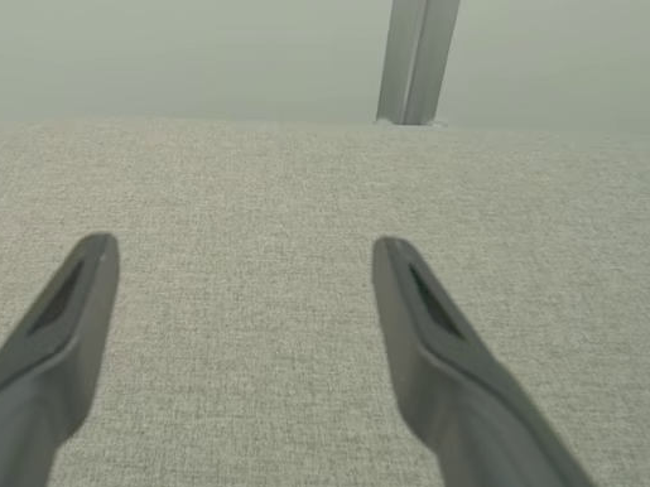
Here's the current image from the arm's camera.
Q1. What is the depth value of the surface at (174, 298)? [cm] A rough figure will do. Just the number.
A1. 27

Q2. What's the range from the camera to the surface at (596, 83)? [cm] A rough figure will do. Just the number.
A2. 81

Q3. What is the direct line distance between the surface at (174, 298) and the surface at (452, 100)? [cm] A rough figure will do. Just the number.
A3. 61

